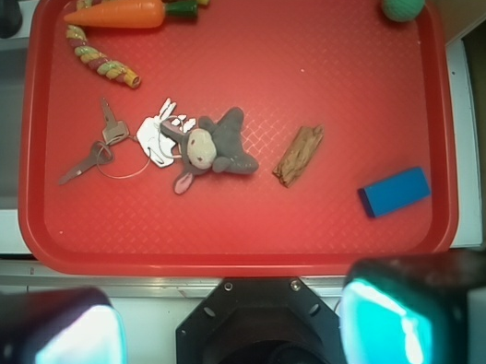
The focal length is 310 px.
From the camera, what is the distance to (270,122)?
296 mm

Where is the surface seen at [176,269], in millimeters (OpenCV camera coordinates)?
(-58, 77, 262)

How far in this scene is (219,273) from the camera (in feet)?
0.86

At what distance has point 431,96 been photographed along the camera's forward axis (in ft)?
0.98

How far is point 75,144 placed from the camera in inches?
11.14

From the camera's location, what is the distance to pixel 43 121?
282 millimetres

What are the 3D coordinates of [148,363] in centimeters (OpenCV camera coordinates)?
(-8.8, 17.0, 26.8)

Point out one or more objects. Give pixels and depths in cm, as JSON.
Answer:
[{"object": "blue block", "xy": [393, 193], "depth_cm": 28.5}]

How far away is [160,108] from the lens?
0.29 metres

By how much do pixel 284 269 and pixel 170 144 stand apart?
0.503 ft

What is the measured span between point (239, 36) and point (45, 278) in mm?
303

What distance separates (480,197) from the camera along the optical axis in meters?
0.30

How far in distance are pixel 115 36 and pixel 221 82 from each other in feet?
0.38

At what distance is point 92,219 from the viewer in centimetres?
27.6

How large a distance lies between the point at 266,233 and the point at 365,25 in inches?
9.29
